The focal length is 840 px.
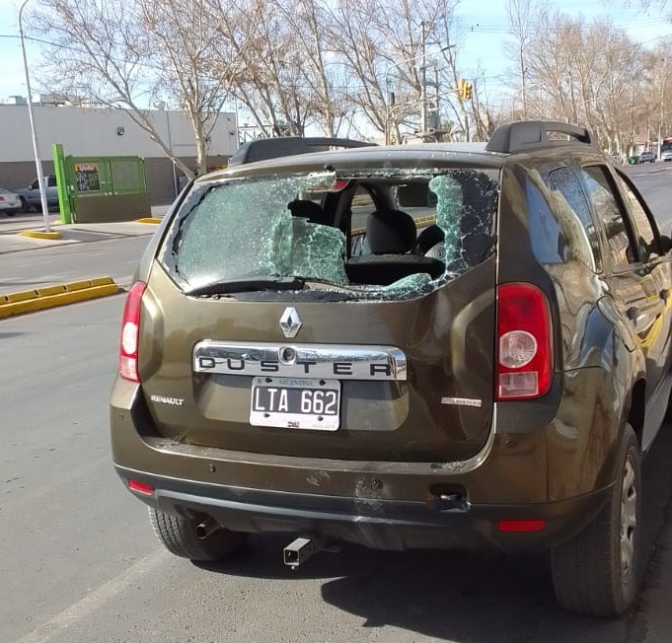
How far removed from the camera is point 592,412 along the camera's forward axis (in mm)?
2738

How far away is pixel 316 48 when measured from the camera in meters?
44.7

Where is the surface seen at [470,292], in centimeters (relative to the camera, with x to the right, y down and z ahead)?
(43, -9, 271)

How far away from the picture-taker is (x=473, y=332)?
8.80ft

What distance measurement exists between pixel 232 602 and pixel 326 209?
1.77 metres

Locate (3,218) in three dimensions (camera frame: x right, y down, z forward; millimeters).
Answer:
(-15742, -4881, 39858)

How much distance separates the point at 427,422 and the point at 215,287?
915 mm

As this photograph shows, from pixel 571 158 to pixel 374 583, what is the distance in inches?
76.7

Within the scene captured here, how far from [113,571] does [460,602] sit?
1485mm

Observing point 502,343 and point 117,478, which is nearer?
point 502,343

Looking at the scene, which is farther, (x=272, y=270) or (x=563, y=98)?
(x=563, y=98)

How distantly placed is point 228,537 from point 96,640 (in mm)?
780

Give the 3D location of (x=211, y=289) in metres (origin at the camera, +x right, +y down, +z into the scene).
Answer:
(-0.45, -0.12, 3.04)

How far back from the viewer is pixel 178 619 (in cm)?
321

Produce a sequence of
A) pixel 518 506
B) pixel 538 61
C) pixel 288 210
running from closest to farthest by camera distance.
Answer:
1. pixel 518 506
2. pixel 288 210
3. pixel 538 61

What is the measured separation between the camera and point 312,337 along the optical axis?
2.81 metres

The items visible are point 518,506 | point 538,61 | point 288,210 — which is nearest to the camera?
point 518,506

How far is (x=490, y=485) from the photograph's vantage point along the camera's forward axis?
2.67 m

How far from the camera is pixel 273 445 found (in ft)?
9.61

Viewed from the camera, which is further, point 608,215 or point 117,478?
point 117,478

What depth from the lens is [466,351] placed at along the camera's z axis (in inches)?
106

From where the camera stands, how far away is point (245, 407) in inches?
116

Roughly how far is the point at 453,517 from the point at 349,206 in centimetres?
209
